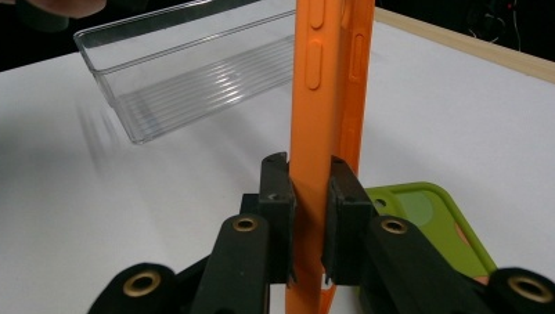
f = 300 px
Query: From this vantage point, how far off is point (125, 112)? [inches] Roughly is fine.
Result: ~10 in
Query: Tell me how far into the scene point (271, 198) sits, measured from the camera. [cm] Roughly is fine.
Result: ~7 cm
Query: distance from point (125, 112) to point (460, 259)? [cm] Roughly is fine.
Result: ~27 cm
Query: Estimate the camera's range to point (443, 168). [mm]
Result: ~226 mm
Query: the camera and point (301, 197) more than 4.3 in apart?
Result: nope
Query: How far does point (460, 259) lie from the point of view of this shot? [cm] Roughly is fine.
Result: ~17 cm
